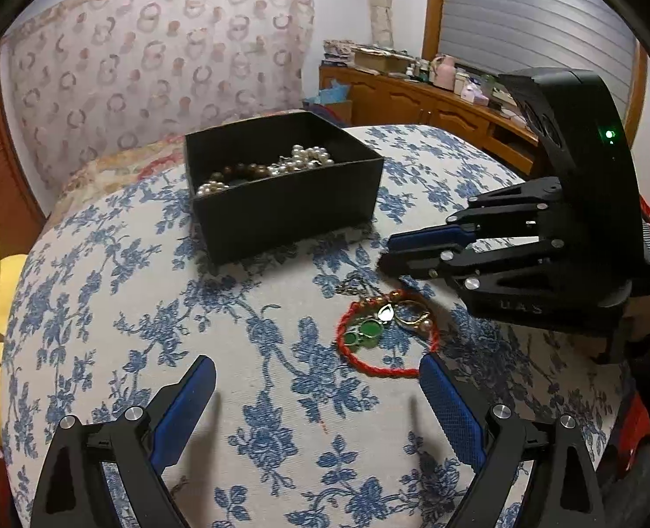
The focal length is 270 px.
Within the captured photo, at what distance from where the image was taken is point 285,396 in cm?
12.0

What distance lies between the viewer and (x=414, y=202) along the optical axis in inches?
9.50

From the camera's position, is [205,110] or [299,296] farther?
[205,110]

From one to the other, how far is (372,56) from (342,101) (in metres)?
0.43

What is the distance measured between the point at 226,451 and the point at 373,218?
195mm

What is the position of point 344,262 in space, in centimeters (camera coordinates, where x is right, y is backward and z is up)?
(1.3, -18.2, 0.1)

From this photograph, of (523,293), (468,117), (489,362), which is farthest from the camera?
(468,117)

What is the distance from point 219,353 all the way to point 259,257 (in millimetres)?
73

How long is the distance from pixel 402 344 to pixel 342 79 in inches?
85.26

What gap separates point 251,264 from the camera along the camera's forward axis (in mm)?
177

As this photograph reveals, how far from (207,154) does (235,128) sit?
3.6 centimetres

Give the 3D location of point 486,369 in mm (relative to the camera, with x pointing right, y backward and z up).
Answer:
(98, -132, -62)

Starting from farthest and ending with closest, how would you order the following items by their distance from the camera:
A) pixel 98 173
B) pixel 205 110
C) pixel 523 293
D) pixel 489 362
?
1. pixel 205 110
2. pixel 98 173
3. pixel 489 362
4. pixel 523 293

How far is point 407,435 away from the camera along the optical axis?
0.11 meters

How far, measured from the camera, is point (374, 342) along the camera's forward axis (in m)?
0.14

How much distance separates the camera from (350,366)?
133 mm

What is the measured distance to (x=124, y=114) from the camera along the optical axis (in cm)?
126.5

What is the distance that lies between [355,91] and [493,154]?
1.10 metres

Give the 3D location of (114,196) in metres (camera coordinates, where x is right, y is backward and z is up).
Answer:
(-0.245, -0.237, 0.085)

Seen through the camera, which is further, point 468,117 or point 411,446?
point 468,117

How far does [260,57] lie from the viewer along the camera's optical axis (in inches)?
60.97

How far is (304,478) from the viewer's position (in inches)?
3.63

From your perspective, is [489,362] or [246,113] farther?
[246,113]
